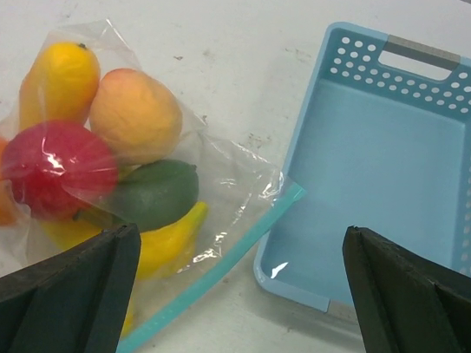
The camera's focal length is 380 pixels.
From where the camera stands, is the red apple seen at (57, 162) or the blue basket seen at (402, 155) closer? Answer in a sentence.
Of the red apple seen at (57, 162) and the blue basket seen at (402, 155), nearest the camera position is the red apple.
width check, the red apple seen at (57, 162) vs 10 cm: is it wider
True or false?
False
